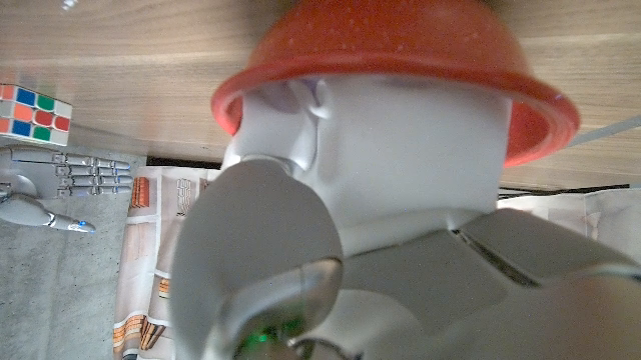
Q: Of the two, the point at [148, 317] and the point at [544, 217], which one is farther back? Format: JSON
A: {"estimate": "point at [148, 317]"}
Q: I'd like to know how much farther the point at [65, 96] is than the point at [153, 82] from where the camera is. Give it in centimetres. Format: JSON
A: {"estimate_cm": 7.2}
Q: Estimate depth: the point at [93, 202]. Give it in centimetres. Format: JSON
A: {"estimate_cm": 86.7}
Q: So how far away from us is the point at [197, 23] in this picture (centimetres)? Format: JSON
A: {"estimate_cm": 12.7}
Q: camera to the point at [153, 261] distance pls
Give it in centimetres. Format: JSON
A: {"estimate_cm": 88.5}
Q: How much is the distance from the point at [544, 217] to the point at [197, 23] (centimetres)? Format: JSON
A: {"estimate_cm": 76.3}
